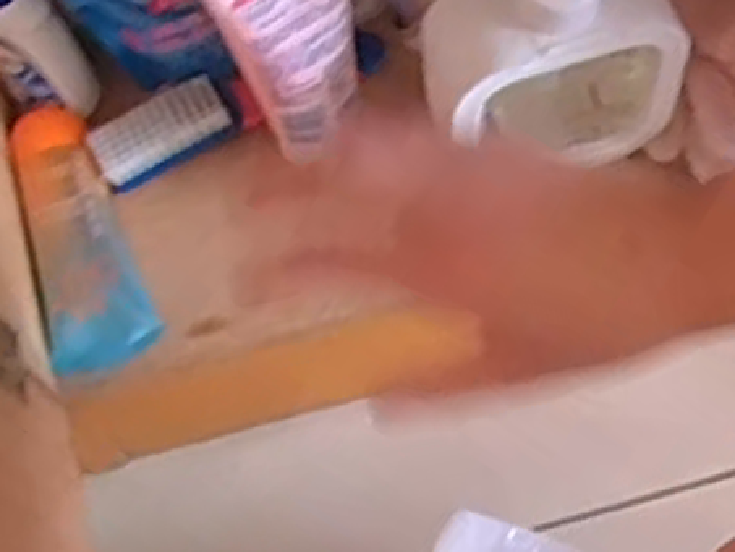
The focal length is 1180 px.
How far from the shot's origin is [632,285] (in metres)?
0.372

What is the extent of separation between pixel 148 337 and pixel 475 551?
0.681 ft

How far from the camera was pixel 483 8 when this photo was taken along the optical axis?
1.648 feet

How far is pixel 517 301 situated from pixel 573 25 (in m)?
0.164

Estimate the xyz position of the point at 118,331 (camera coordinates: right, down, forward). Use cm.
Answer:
(-11.9, 2.7, 57.6)

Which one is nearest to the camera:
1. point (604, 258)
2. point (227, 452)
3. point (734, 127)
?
point (604, 258)

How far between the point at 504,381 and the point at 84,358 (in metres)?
0.253

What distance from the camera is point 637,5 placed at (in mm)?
498

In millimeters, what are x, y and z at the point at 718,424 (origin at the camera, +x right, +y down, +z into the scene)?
(203, 86, 669)

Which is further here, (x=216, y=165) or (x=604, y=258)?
(x=216, y=165)

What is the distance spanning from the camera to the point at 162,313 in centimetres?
57.3

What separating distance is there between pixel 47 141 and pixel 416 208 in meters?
0.287

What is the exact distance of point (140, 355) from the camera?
57.4 cm

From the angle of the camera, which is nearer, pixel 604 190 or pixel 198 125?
pixel 604 190

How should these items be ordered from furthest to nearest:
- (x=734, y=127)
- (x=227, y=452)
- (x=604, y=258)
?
(x=227, y=452) > (x=734, y=127) > (x=604, y=258)

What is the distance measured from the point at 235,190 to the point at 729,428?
31.4cm

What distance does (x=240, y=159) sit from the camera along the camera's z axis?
597mm

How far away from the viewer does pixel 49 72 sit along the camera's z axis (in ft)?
1.921

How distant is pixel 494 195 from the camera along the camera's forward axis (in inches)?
14.39

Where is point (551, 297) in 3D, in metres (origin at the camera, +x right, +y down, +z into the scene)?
(0.059, 0.007, 0.374)

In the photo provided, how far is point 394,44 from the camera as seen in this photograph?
624 mm

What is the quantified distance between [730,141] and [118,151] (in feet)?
0.984

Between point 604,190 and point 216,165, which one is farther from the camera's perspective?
point 216,165
